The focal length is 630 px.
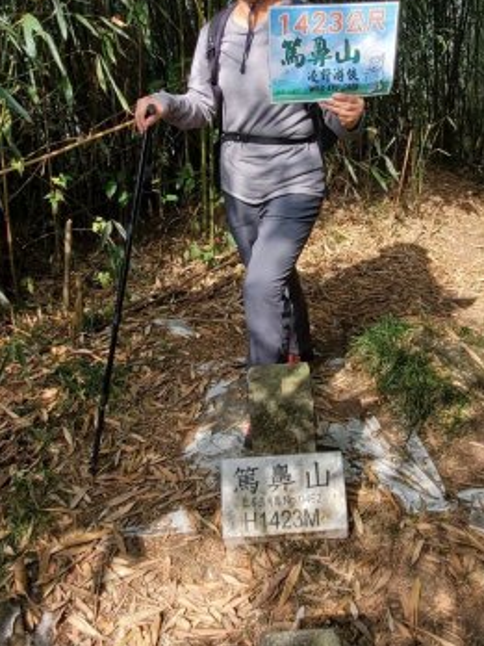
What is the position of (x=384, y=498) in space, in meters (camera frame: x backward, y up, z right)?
(-1.82, -0.49, 0.41)

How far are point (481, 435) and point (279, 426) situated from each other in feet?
2.38

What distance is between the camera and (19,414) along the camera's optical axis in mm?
2287

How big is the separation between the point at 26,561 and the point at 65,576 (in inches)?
4.6

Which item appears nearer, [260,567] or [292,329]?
[260,567]

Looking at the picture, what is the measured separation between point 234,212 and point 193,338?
0.85 m

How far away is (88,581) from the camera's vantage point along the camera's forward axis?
1720mm

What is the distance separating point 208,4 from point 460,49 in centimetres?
219

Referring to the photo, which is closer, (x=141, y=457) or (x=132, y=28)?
(x=141, y=457)

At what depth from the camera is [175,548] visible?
1.78 m

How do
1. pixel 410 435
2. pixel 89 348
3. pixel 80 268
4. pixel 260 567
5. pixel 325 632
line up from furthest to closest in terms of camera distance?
pixel 80 268
pixel 89 348
pixel 410 435
pixel 260 567
pixel 325 632

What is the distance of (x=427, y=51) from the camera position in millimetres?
3851

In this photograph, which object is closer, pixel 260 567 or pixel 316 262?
pixel 260 567

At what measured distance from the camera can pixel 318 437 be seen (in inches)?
81.0

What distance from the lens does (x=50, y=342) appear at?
104 inches

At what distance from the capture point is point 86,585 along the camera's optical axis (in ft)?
5.61

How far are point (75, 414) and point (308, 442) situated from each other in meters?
0.91

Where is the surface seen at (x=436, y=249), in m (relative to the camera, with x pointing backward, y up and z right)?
(-3.41, 0.40, 1.07)

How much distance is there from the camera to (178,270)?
3.20m

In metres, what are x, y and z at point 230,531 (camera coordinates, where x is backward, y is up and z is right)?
(-1.74, -0.55, -0.03)

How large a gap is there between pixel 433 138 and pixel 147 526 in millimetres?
3296

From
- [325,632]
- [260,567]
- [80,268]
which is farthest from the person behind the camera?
[80,268]

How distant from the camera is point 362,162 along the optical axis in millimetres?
3756
